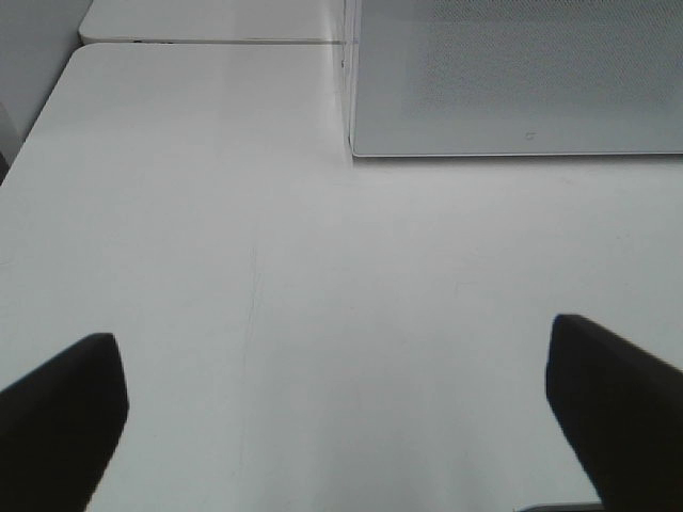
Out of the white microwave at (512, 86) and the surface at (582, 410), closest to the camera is the surface at (582, 410).
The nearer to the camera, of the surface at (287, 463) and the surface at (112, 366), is the surface at (112, 366).
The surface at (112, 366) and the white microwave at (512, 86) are 0.435m apart.
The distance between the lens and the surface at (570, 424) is 0.113m.
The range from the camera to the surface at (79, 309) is 0.418m.
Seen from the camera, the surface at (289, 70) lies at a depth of 0.647m.
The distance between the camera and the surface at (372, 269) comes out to 0.444m.
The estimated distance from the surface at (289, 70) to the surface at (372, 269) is 0.319m.
